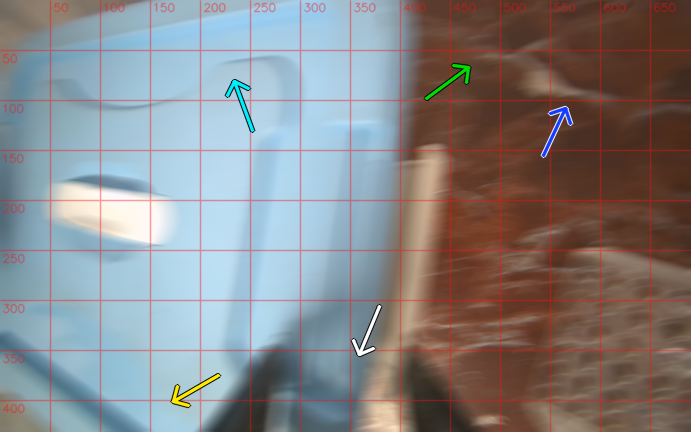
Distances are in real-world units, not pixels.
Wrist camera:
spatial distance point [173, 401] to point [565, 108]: 35.0 centimeters.
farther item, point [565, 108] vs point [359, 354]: Point [565, 108].
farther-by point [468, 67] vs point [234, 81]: 13.4 centimeters.
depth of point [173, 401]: 11.6 centimeters.
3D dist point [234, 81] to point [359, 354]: 12.4 centimeters.
